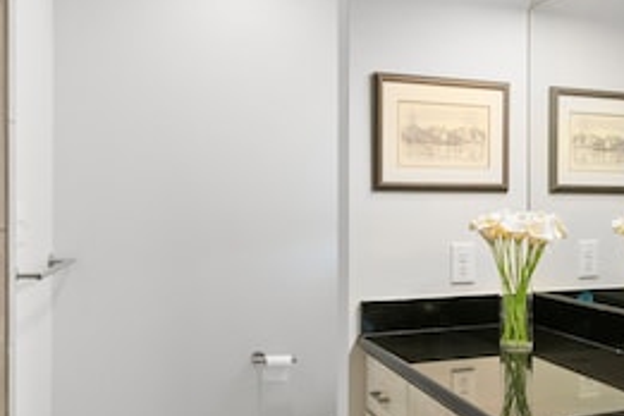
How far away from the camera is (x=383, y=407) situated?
6.07ft

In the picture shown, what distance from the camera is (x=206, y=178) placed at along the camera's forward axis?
2.90m

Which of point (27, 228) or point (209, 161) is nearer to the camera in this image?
point (27, 228)

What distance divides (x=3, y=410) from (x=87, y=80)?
1.24 meters

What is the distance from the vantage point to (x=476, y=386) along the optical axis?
1.44m

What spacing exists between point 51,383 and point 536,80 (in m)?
2.05

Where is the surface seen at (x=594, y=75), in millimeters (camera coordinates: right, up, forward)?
(835, 394, 1921)

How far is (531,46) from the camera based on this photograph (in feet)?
6.90

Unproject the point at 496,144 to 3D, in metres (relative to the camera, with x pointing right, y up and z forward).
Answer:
(0.58, 0.20, 2.10)

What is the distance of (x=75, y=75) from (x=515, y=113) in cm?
165

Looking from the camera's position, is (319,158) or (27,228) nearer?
(27,228)

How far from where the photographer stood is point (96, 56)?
282cm

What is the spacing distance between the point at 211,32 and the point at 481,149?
1307 mm

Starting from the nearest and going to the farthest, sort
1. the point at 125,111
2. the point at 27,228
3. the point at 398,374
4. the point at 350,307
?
the point at 398,374 < the point at 350,307 < the point at 27,228 < the point at 125,111

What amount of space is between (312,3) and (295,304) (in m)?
1.26

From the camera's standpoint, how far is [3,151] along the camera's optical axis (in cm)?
214

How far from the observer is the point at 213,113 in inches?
114

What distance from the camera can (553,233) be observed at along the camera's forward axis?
1.80 meters

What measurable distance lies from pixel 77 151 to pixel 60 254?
0.38 m

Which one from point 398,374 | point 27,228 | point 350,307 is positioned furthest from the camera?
point 27,228

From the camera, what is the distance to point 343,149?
2.06 metres

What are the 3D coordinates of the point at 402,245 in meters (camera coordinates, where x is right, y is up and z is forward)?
(0.28, -0.11, 2.06)

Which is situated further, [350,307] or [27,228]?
[27,228]
